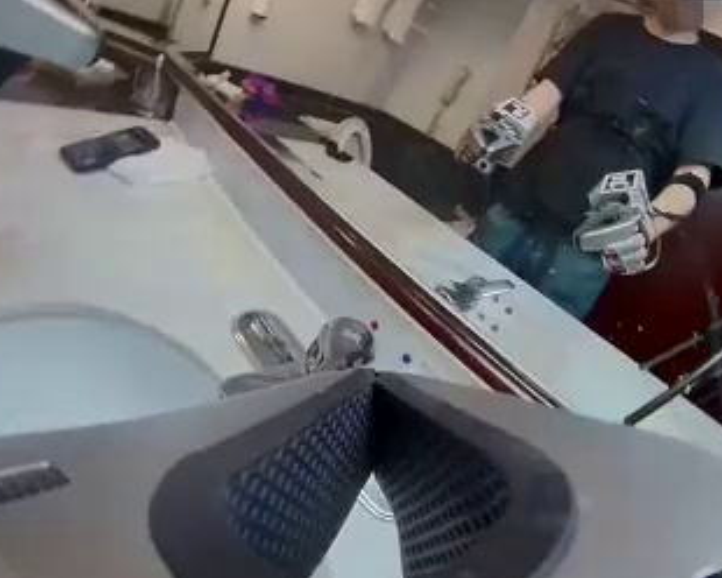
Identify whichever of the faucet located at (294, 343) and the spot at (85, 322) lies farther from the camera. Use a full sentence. Checking the faucet located at (294, 343) against the spot at (85, 322), the farther from the camera turns out to be the faucet located at (294, 343).
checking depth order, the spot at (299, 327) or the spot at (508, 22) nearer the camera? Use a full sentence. Of the spot at (299, 327) and the spot at (508, 22), the one in front from the camera's view is the spot at (299, 327).
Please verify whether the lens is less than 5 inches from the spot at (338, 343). no
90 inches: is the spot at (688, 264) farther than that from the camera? no
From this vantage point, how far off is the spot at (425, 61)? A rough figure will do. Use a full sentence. In camera coordinates, the spot at (425, 61) has a depth of 66 inches.
